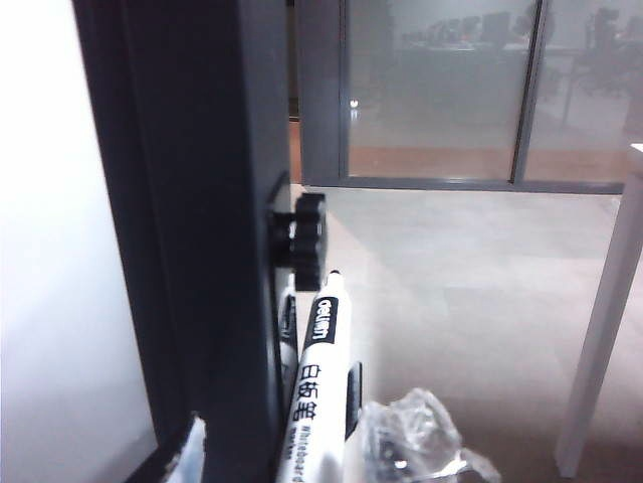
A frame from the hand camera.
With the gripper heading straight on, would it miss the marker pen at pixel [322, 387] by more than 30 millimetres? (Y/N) N
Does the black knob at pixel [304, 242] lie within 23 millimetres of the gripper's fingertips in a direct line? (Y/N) N
